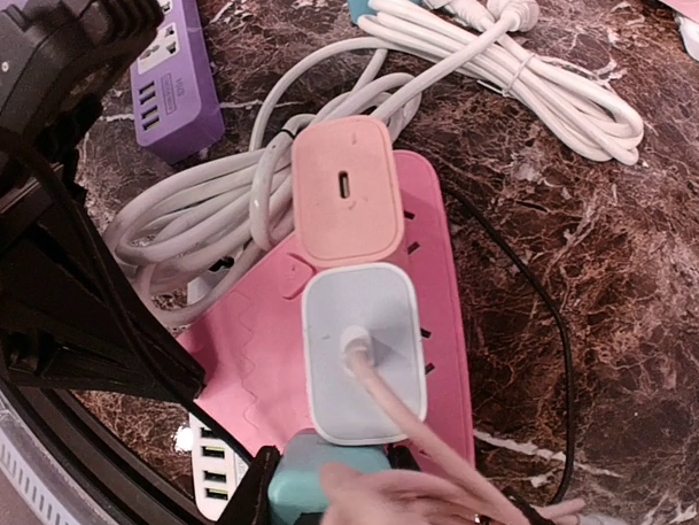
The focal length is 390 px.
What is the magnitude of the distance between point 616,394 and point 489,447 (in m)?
0.07

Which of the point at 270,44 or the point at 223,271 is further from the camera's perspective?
the point at 270,44

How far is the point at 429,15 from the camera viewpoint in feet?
0.57

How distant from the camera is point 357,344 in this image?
0.284ft

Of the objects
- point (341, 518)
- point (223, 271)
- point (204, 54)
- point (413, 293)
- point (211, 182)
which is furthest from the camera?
point (204, 54)

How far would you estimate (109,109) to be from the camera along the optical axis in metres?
0.27

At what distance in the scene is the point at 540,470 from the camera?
0.16 meters

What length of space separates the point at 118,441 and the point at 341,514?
0.21m

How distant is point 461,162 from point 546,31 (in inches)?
4.80

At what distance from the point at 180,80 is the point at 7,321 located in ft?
0.59

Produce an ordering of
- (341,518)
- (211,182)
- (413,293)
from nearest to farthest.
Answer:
(341,518) < (413,293) < (211,182)

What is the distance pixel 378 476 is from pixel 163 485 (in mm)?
55

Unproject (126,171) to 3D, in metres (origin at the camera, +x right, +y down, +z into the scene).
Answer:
(-0.159, -0.066, 0.246)

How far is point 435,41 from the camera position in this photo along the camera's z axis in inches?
7.03

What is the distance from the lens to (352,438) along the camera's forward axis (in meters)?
0.08

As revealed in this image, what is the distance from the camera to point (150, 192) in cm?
13.5

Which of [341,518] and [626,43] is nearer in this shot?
[341,518]

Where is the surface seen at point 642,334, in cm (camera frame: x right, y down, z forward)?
(15.1, 3.7, 16.2)

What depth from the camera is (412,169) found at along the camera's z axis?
139 mm

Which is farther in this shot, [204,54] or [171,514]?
[204,54]

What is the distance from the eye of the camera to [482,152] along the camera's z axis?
0.20 metres

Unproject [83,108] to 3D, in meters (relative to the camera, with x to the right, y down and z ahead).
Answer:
(-0.066, -0.039, 0.077)

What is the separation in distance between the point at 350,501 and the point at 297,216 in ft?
0.22
